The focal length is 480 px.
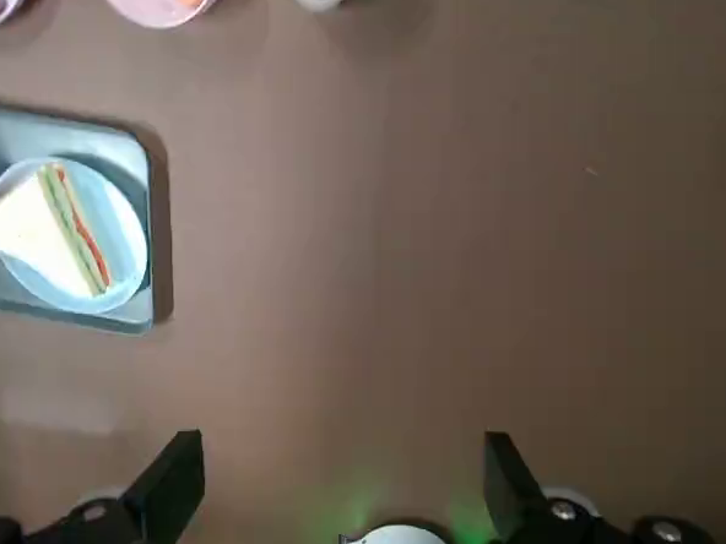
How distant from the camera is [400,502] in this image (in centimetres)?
66.6

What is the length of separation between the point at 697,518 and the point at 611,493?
118 mm

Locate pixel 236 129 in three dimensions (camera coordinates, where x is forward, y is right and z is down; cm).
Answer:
(49.5, -13.2, -14.9)

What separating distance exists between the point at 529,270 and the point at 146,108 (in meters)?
0.44

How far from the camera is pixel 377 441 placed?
62.9cm

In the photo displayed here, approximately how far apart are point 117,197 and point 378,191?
0.946 ft

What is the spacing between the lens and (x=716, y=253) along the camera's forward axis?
0.48 m

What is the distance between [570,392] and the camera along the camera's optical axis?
56.5cm

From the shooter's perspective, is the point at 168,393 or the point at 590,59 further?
the point at 168,393

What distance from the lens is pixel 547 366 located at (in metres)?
0.56

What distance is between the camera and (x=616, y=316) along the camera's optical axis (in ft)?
1.71

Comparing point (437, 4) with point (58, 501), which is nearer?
point (437, 4)

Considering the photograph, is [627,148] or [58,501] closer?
[627,148]

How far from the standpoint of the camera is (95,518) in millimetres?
95

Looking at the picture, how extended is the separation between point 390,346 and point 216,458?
1.040 ft

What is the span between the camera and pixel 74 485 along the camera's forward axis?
73.1 cm

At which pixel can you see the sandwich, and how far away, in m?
(59,226), 0.502 m

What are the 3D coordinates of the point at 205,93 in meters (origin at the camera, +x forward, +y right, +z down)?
(0.485, -0.161, -0.182)
